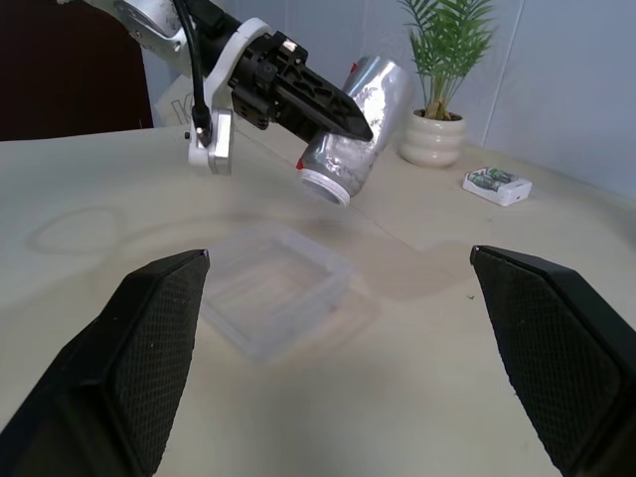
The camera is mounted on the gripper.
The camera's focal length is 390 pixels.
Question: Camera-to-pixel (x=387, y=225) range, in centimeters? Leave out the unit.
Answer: 48.0

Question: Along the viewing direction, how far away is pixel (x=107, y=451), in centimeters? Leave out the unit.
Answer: 6.0

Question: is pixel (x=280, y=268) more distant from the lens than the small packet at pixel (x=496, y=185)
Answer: No.

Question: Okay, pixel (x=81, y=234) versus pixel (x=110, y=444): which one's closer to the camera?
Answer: pixel (x=110, y=444)

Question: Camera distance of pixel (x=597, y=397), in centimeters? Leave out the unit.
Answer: 6.0

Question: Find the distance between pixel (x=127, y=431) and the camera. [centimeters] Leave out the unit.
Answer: 6.1

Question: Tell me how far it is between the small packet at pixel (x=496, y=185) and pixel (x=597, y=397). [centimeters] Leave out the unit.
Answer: 54.2

